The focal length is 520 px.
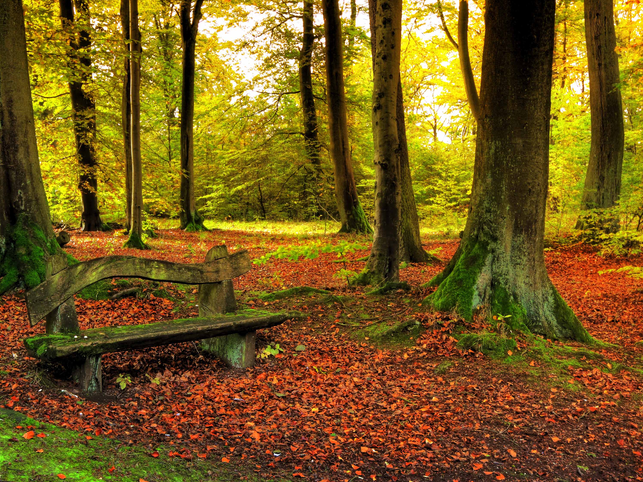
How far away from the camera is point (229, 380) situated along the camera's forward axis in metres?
4.80

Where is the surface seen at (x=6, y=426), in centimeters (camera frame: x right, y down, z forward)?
(-200, 118, 319)

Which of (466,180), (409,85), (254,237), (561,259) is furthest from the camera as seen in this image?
(409,85)

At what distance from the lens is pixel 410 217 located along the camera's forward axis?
35.1ft

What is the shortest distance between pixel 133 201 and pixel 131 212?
272 millimetres

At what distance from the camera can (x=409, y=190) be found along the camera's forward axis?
10.6m

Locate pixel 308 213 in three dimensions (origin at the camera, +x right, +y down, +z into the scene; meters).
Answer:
(-0.58, -1.19, 22.32)

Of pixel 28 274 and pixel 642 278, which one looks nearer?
pixel 28 274

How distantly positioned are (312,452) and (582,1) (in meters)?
21.4

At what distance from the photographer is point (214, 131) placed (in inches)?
807

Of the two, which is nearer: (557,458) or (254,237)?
(557,458)

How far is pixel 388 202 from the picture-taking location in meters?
7.61

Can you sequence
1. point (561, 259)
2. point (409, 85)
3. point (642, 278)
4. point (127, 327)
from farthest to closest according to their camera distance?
point (409, 85)
point (561, 259)
point (642, 278)
point (127, 327)

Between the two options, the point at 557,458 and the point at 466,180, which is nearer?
the point at 557,458

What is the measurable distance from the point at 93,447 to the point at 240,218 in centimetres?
2259

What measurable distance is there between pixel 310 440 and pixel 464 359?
2195mm

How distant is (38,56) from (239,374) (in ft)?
29.4

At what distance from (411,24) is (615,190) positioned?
34.1 feet

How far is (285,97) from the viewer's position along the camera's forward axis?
1898 centimetres

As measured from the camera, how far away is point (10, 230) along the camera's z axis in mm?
6335

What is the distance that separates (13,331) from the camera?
5095mm

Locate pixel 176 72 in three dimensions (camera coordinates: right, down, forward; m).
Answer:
(-6.31, -7.32, 21.81)

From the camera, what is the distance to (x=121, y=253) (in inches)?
449
